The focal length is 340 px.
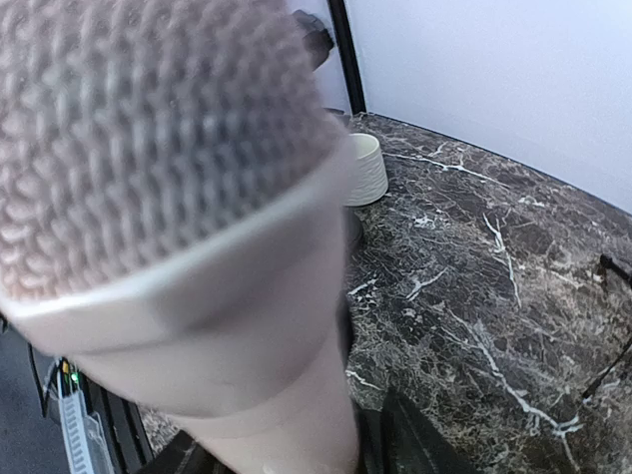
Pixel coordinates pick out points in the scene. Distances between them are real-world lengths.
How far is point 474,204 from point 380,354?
0.929ft

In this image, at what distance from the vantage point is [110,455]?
0.948ft

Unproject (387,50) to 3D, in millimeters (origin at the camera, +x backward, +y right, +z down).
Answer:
(-687, 165, -422)

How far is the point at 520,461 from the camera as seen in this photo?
221 millimetres

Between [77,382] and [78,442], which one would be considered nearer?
[78,442]

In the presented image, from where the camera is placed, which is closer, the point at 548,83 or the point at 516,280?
the point at 516,280

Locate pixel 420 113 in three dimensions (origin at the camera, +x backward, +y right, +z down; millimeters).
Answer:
(-719, 239, -280)

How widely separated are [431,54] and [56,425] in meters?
0.90

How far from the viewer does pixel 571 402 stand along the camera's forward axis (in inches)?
9.52

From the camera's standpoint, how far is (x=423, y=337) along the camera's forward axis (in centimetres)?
34.6

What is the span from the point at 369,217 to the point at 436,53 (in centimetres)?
37.7

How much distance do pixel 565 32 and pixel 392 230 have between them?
0.42 m

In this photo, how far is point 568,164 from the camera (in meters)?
0.47

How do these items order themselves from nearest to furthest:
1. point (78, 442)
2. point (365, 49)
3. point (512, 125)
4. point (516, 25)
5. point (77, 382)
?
point (78, 442) < point (77, 382) < point (516, 25) < point (512, 125) < point (365, 49)

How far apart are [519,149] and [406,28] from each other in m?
0.34

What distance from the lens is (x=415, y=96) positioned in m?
0.70

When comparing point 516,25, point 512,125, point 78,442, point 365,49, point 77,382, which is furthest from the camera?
point 365,49

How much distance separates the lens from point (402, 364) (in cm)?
32.8

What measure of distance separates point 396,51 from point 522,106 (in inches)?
12.17

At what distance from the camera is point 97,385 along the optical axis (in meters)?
0.37

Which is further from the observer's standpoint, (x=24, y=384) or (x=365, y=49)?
(x=365, y=49)

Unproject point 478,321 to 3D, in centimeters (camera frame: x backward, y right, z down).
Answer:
(-34.1, 18.0, 9.3)

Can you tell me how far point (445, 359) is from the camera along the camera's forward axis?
0.32 metres
